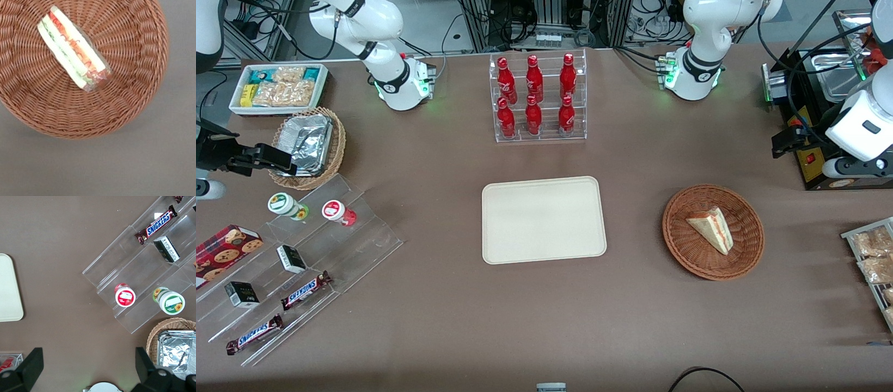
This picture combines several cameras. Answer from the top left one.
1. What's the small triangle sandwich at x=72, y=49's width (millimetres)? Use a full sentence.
Edge to edge, the small triangle sandwich at x=72, y=49 spans 52 mm.
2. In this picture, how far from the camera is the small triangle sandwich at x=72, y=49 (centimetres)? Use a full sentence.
Along the camera's viewing axis, the small triangle sandwich at x=72, y=49 is 47.0 cm out.
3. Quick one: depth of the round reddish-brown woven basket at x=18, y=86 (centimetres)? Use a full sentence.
The range from the camera to the round reddish-brown woven basket at x=18, y=86 is 56.9 cm.
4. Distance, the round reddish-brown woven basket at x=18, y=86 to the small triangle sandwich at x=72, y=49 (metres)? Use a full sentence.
As the crow flies, the round reddish-brown woven basket at x=18, y=86 to the small triangle sandwich at x=72, y=49 is 0.144 m.
